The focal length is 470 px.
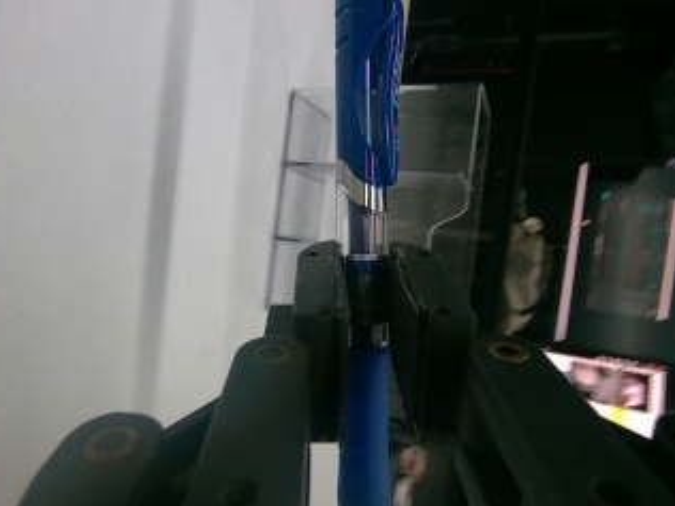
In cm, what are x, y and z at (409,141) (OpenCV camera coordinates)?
(3.5, -5.4, 22.9)

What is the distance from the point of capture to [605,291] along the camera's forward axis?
1804mm

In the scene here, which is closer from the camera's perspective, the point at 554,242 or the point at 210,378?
the point at 210,378

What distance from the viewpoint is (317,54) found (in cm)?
28.0

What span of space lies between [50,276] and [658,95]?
3125 millimetres

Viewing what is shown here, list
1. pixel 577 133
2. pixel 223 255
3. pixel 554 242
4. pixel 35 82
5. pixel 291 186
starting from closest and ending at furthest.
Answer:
pixel 35 82, pixel 223 255, pixel 291 186, pixel 554 242, pixel 577 133

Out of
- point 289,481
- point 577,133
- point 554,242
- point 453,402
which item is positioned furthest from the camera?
point 577,133

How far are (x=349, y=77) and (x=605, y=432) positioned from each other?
70 mm

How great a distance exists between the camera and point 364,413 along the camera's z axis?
90 mm

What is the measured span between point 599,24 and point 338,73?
9.010 ft

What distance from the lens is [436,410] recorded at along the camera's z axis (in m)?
0.076

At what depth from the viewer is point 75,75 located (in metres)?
0.134

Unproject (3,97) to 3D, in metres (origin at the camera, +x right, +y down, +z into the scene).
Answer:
(-0.086, -0.040, 0.116)

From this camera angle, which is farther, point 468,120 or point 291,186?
point 291,186

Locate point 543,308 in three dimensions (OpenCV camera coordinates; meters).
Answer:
(0.764, 0.206, 1.746)

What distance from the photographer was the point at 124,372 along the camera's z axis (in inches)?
6.47

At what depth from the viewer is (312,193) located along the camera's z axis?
0.291 metres

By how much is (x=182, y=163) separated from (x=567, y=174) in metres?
2.061

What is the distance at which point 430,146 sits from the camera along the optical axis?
0.224 m

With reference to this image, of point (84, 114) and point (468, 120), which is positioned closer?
point (84, 114)

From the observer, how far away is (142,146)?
0.527ft

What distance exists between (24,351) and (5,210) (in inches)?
1.59

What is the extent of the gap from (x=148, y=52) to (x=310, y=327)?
0.132 meters
